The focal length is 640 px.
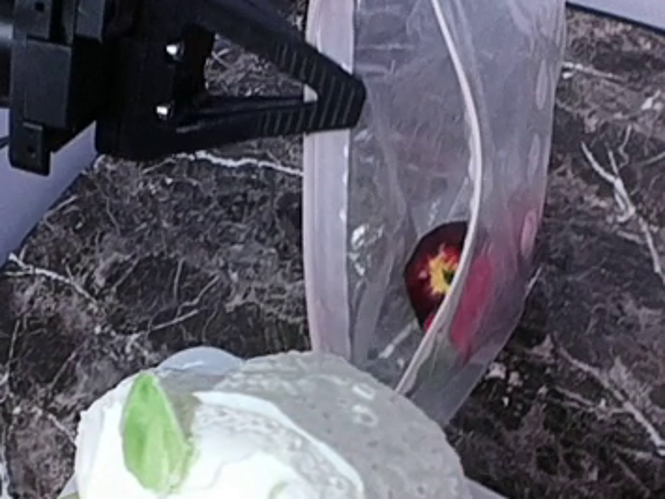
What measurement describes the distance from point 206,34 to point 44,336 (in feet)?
1.416

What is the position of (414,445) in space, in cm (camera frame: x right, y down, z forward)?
(1.1, 2.6, 8.3)

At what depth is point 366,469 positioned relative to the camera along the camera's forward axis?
7.5 cm

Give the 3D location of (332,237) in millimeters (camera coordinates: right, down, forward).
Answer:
(0, -4, 227)

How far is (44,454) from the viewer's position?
47.1cm

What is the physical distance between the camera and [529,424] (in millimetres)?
377

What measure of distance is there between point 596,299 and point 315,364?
14.29 inches

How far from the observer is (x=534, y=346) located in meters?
0.404

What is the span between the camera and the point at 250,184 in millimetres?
566

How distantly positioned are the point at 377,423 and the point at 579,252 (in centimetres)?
38.9

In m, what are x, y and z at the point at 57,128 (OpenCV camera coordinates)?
(-0.080, -0.037, 0.175)

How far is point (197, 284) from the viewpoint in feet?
1.704

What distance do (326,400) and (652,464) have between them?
0.335m

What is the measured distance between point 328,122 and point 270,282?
301 mm

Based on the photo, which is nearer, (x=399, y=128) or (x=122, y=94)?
(x=122, y=94)

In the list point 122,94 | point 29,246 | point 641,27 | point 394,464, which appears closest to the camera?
point 394,464

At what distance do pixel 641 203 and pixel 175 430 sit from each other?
0.439 meters

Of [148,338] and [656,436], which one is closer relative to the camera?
[656,436]

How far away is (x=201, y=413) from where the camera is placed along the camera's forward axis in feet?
0.283

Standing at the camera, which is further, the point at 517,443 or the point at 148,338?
the point at 148,338

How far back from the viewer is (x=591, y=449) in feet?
1.168

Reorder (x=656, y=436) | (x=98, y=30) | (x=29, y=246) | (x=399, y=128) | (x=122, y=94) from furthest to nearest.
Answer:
1. (x=29, y=246)
2. (x=656, y=436)
3. (x=399, y=128)
4. (x=122, y=94)
5. (x=98, y=30)

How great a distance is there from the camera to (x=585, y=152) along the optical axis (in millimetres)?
480
